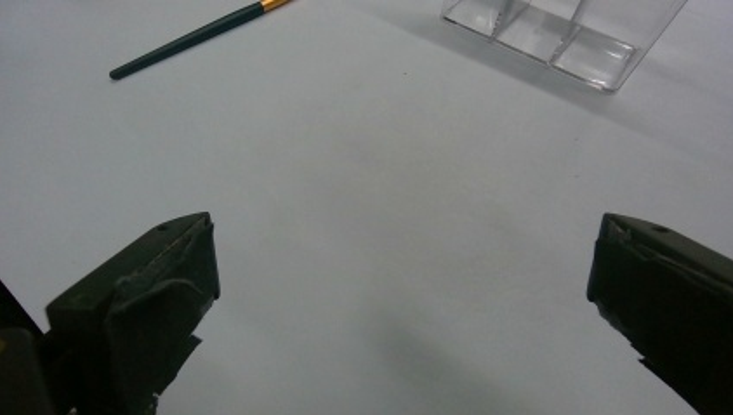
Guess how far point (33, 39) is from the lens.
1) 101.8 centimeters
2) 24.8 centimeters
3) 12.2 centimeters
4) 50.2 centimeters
2
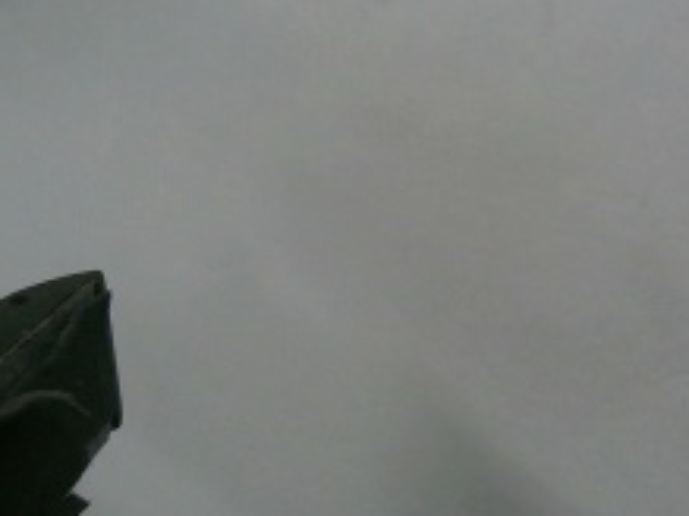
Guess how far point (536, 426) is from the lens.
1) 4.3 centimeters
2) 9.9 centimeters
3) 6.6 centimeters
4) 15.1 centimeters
4
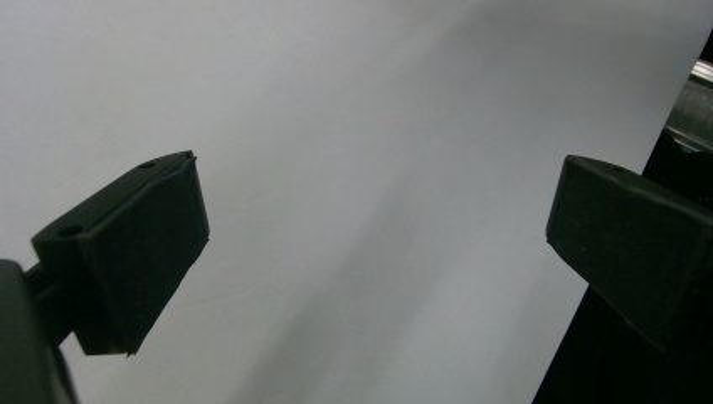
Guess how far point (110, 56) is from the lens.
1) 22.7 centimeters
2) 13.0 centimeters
1
